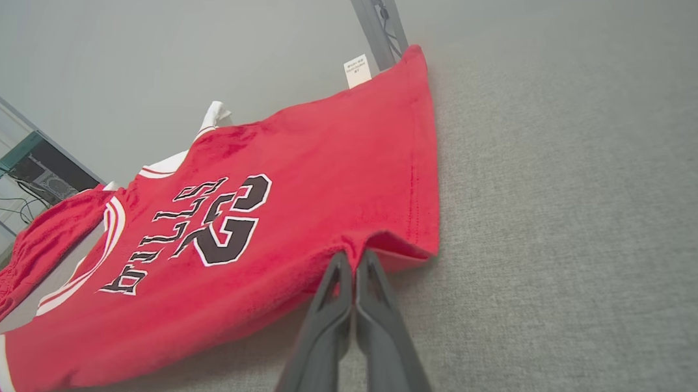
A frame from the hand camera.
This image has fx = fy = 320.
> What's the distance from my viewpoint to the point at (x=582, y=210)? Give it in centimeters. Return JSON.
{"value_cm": 14.2}
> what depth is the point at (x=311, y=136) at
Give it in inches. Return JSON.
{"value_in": 12.1}
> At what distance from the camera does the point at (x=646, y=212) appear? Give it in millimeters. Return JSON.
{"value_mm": 129}
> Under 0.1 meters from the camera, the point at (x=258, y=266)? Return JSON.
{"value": false}
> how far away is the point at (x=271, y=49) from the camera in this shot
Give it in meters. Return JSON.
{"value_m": 0.701}
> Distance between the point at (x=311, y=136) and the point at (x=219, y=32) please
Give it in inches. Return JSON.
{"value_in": 20.8}
